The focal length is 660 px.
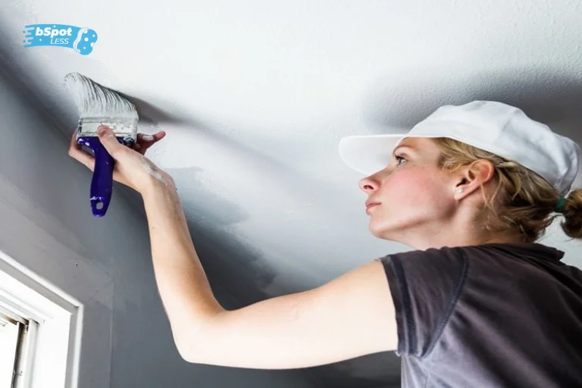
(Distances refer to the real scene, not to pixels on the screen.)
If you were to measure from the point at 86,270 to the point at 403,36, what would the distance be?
741 millimetres

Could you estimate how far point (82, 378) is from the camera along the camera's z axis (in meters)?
1.20

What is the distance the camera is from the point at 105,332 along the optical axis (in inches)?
51.4

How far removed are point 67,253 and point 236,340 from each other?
499mm

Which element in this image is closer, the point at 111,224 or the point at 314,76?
the point at 314,76

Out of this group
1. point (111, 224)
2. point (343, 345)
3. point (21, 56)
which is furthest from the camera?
point (111, 224)

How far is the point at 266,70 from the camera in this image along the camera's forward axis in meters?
1.17

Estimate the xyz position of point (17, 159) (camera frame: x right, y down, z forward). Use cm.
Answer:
(-48, -6, 116)

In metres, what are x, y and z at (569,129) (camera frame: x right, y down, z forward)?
(0.55, -0.13, 1.30)

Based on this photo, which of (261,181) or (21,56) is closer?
(21,56)

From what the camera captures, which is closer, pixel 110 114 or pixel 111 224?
pixel 110 114

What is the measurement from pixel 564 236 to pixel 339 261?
0.58m

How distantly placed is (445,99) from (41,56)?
731 millimetres

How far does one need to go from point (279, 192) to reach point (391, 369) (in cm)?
127

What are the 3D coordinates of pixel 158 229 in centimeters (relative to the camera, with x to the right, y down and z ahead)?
(-22, 6, 112)

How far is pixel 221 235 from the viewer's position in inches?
65.5

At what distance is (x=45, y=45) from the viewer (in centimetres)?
110

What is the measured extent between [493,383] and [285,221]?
0.88 m

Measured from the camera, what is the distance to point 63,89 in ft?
3.97

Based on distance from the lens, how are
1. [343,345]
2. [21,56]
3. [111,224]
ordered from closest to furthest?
1. [343,345]
2. [21,56]
3. [111,224]

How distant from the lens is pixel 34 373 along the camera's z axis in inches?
46.4

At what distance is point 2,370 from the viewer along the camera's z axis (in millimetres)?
1161

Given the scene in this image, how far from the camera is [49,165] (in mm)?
1257
